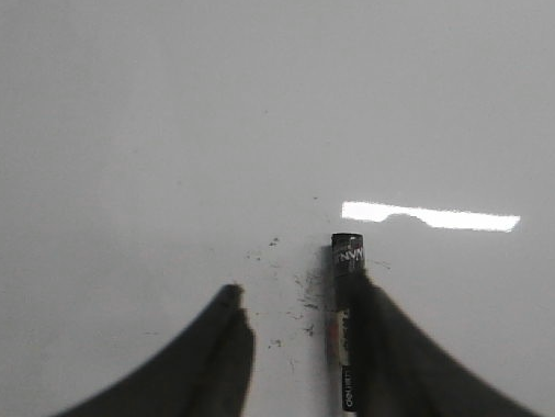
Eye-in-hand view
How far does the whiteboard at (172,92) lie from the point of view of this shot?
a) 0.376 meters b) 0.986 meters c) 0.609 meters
a
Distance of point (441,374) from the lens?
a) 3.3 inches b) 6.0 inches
a
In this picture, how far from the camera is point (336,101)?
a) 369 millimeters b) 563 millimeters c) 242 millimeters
a
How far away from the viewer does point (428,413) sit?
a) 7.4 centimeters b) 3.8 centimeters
a
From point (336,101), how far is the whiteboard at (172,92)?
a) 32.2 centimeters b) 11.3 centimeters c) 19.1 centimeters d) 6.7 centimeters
b
